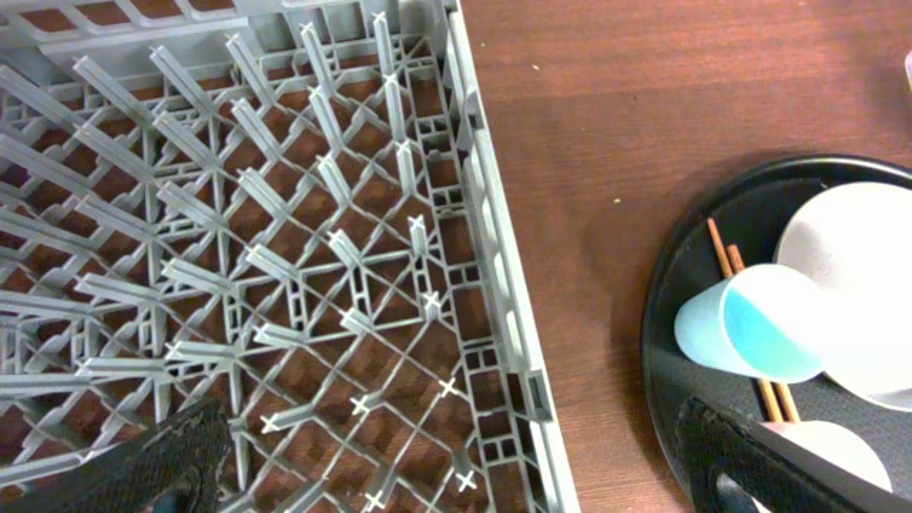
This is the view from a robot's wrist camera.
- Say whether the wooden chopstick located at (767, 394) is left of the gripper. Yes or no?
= No
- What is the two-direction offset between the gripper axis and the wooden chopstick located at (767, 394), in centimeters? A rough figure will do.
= right 25, down 19
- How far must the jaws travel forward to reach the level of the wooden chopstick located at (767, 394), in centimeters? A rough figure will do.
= 21
